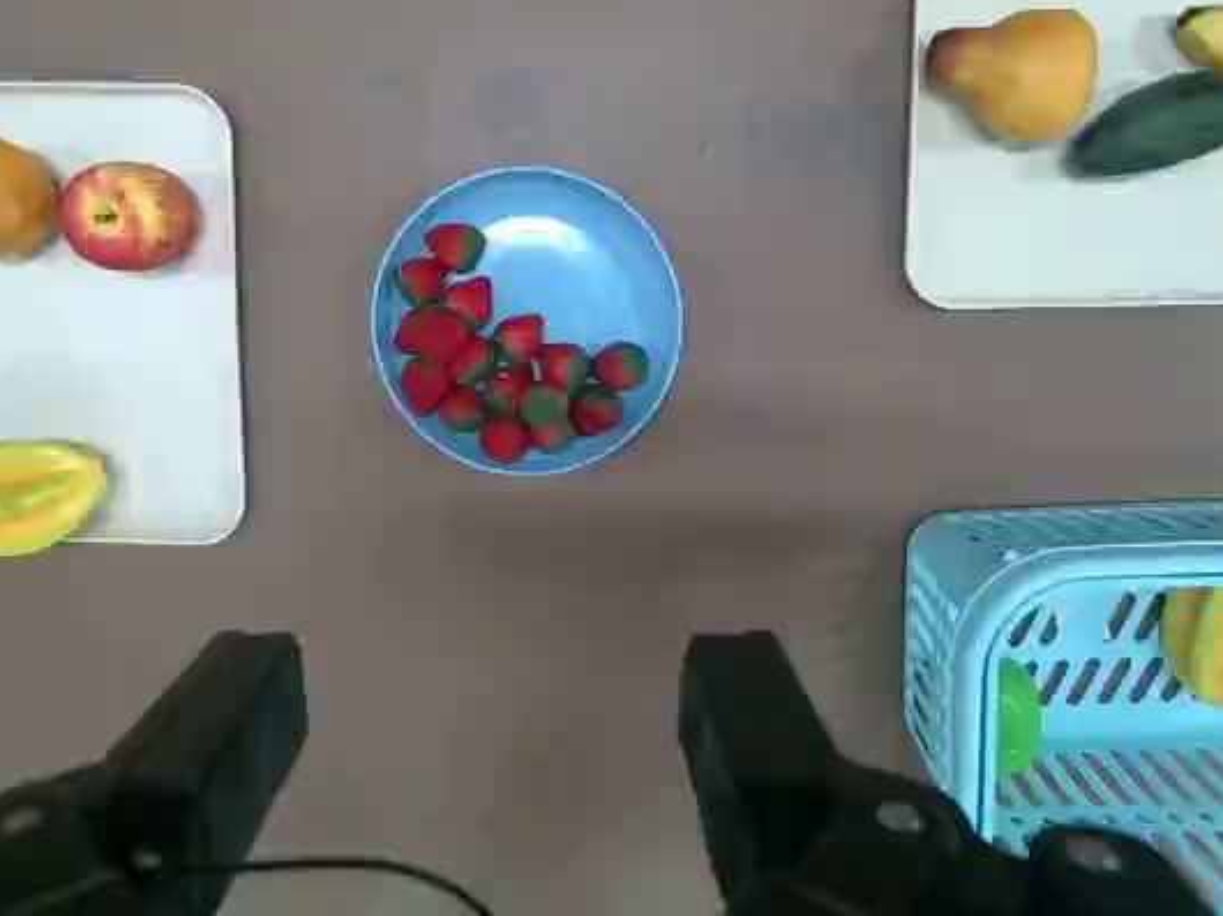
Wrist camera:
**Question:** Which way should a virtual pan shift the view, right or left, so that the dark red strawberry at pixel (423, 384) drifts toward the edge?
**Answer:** right

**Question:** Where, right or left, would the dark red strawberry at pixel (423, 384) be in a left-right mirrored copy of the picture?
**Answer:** right

